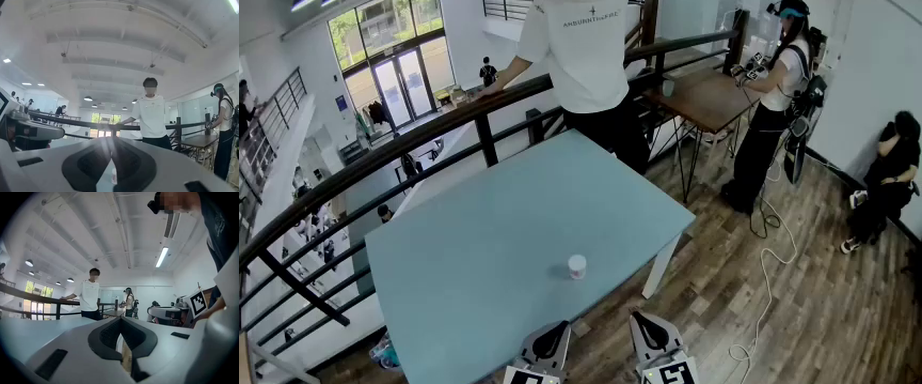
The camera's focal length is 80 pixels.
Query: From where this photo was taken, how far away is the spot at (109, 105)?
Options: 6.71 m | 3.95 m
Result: 6.71 m
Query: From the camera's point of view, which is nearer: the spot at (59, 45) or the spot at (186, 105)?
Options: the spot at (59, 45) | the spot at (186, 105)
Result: the spot at (59, 45)
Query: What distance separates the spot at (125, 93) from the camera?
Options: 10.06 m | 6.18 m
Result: 6.18 m
